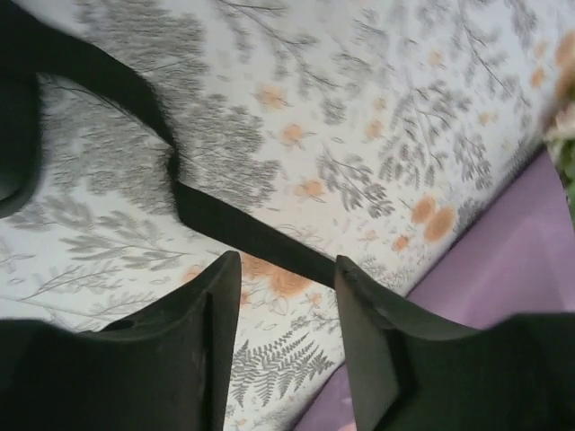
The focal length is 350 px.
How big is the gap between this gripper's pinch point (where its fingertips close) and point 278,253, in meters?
0.12

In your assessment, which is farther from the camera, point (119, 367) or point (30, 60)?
point (30, 60)

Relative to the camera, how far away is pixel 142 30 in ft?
0.53

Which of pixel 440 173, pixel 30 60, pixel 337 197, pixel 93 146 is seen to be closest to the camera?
pixel 30 60

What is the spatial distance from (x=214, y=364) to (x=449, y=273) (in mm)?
347

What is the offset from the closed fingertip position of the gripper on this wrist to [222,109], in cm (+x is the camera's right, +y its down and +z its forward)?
(-3.6, -7.9, 4.9)

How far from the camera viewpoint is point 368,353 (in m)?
0.09

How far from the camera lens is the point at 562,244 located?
35.1cm

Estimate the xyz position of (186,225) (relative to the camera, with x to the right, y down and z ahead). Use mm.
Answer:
(-62, 6, 224)

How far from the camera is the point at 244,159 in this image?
0.22 metres

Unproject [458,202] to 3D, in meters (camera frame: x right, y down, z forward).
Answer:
(0.181, -0.014, 0.363)

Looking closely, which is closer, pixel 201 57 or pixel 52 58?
pixel 52 58

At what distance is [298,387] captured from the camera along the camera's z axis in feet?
1.27

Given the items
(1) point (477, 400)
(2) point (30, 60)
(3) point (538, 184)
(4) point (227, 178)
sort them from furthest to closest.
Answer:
(3) point (538, 184) > (4) point (227, 178) > (2) point (30, 60) > (1) point (477, 400)

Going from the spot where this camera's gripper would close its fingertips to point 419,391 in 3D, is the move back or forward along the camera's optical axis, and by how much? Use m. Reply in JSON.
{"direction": "back", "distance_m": 0.091}

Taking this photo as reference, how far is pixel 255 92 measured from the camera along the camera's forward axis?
20.3 cm

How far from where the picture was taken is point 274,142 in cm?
22.5

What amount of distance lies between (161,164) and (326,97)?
11.2cm

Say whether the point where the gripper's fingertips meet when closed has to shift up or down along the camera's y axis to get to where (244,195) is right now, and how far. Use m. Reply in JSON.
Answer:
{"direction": "up", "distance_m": 0.033}

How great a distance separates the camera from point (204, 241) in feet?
0.77

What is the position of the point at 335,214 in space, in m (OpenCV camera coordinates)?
(0.041, -0.002, 0.283)

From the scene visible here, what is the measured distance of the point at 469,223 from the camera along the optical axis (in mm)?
393

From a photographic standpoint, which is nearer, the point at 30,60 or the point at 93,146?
the point at 30,60

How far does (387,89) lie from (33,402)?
0.850 ft

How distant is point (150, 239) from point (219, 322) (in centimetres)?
12.7

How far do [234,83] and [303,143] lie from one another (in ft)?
0.20

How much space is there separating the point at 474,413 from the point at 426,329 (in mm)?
26
